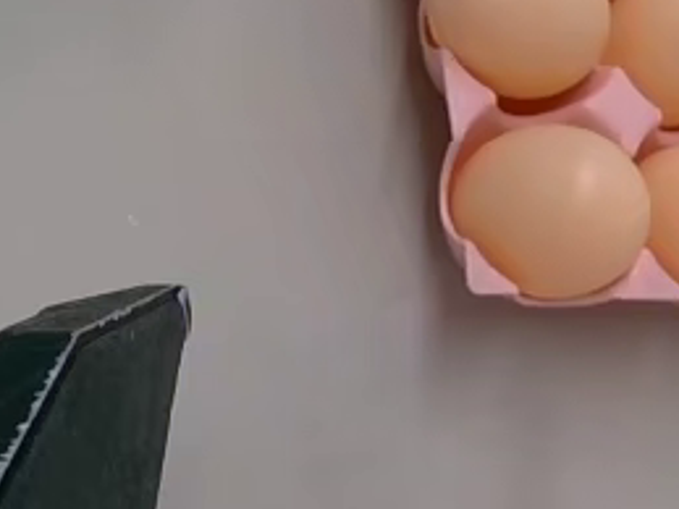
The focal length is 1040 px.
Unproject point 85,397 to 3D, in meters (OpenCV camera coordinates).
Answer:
(-0.018, 0.010, 0.076)

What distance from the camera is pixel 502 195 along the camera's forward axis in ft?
0.724

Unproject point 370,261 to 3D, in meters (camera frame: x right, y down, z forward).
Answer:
(0.008, 0.001, 0.235)

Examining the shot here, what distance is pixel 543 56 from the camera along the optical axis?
23.1 centimetres

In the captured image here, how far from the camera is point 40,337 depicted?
0.077 m

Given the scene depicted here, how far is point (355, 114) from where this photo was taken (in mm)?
253

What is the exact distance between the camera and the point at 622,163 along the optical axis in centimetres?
22.3

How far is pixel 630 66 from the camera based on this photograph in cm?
25.1

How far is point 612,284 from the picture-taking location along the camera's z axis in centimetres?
22.3

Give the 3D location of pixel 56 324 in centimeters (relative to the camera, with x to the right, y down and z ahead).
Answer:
(-2.2, 0.5, 8.3)

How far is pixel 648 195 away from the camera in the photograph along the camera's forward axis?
0.223 meters

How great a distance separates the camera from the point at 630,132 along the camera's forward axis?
0.788 ft

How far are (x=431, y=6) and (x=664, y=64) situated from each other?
6.0 cm
